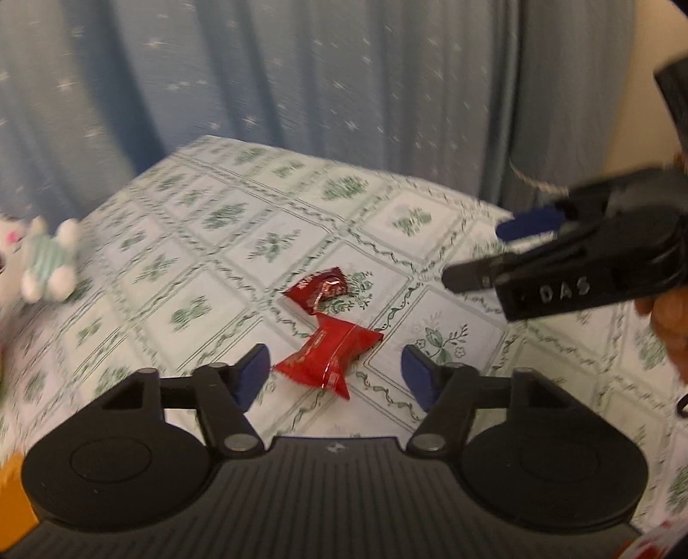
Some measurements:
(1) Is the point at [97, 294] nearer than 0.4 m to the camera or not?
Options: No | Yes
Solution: Yes
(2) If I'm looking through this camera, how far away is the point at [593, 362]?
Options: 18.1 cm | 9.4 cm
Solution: 18.1 cm
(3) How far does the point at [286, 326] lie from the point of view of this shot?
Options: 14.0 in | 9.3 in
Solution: 9.3 in
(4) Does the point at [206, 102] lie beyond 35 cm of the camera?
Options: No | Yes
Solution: Yes
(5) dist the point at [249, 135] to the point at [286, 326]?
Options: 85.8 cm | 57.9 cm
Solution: 57.9 cm
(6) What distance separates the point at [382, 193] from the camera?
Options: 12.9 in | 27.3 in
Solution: 12.9 in
